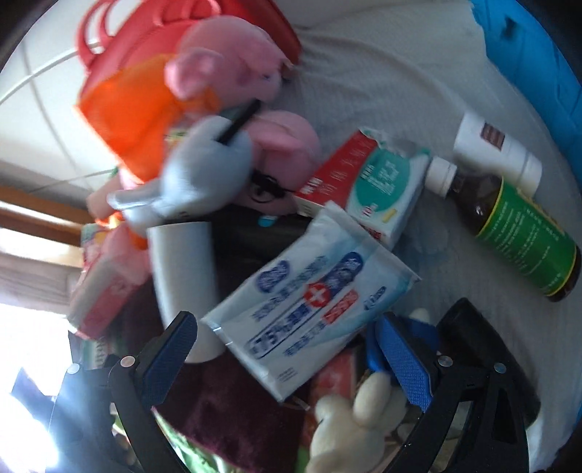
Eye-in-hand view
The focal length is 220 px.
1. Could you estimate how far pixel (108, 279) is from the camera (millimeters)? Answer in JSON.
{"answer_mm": 155}
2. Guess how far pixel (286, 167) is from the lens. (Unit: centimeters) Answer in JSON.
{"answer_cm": 16.6}
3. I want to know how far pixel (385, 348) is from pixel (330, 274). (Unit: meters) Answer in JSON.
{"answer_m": 0.048}
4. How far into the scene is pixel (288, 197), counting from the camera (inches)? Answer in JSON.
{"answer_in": 6.4}
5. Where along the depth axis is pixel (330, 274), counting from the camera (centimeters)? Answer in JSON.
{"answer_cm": 11.6}
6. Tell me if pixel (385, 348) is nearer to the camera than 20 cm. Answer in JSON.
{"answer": true}
